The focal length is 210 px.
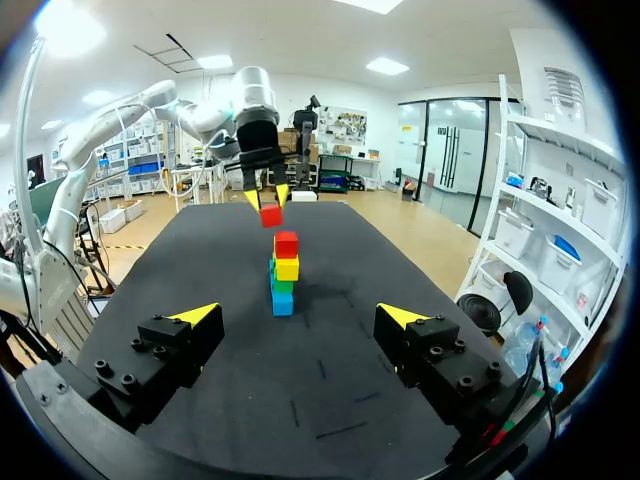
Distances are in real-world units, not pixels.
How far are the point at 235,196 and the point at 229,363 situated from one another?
3.664 m

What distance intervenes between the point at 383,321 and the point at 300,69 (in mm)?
4748

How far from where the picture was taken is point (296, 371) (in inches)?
8.79

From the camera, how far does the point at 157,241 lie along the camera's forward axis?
19.18 inches

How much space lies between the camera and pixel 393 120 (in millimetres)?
4393

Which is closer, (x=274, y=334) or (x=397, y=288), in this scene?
(x=274, y=334)

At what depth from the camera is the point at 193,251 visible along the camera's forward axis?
465mm

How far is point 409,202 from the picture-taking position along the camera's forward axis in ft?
13.073

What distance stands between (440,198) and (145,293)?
4.439 metres

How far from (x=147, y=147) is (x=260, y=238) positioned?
14.865 feet

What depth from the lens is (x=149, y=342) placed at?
0.174 ft

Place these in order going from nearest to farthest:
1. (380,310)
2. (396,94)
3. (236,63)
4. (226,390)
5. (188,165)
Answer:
(380,310)
(226,390)
(188,165)
(236,63)
(396,94)

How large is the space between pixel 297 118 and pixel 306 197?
1.037 meters

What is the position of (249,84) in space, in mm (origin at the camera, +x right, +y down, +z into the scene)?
(-121, -320, 363)

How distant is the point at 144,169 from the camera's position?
3.328 meters

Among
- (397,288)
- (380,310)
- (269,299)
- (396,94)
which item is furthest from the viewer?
(396,94)

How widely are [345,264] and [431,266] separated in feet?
6.089

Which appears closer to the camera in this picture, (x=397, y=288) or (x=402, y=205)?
(x=397, y=288)

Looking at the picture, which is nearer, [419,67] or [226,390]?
[226,390]

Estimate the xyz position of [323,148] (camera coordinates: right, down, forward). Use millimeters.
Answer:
(391, -1850, 4399)

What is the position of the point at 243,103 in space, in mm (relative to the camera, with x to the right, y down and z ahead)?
(-122, -254, 348)

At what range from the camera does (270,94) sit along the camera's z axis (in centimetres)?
38.1

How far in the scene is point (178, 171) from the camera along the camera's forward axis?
188.3 cm
